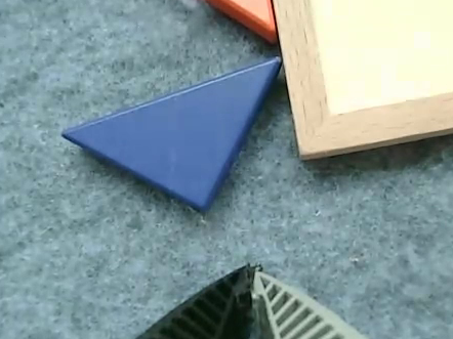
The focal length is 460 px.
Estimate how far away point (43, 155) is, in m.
0.142
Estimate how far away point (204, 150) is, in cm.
12.8
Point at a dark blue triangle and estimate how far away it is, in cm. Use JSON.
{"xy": [179, 135], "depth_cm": 12.8}
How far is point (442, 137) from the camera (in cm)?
13.1
